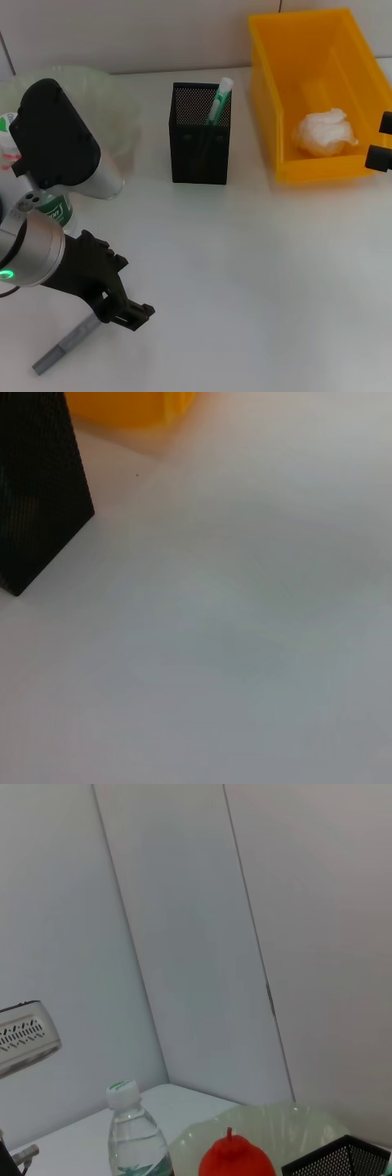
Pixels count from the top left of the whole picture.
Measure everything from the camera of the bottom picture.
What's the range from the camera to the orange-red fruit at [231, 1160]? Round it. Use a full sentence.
The camera is separated from the orange-red fruit at [231, 1160] by 54 cm.
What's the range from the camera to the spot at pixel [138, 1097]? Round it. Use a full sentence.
The camera is separated from the spot at pixel [138, 1097] by 49 cm.
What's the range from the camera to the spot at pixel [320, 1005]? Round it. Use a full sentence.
The camera is separated from the spot at pixel [320, 1005] by 62 cm.
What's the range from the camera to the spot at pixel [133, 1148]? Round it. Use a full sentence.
The camera is separated from the spot at pixel [133, 1148] by 48 cm.
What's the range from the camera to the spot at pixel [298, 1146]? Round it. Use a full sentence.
The camera is separated from the spot at pixel [298, 1146] by 62 cm.
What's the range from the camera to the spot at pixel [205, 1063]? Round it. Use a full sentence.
The camera is separated from the spot at pixel [205, 1063] by 91 cm.
